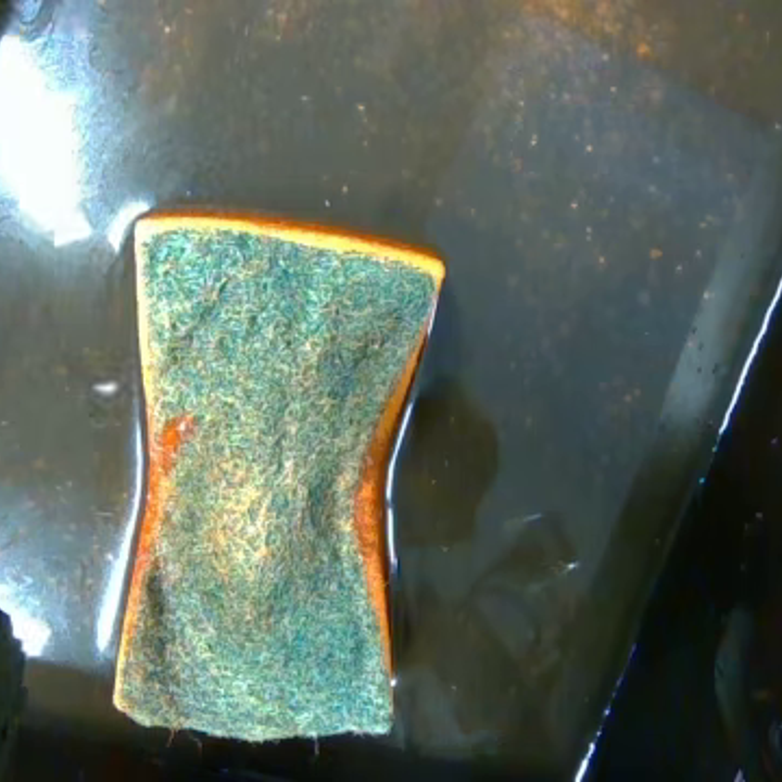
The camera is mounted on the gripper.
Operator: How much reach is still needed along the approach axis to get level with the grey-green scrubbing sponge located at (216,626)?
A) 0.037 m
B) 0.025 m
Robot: B
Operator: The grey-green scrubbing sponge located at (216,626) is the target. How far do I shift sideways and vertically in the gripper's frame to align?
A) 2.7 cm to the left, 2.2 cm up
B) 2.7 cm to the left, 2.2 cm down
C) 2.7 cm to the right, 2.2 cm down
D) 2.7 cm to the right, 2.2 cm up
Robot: B
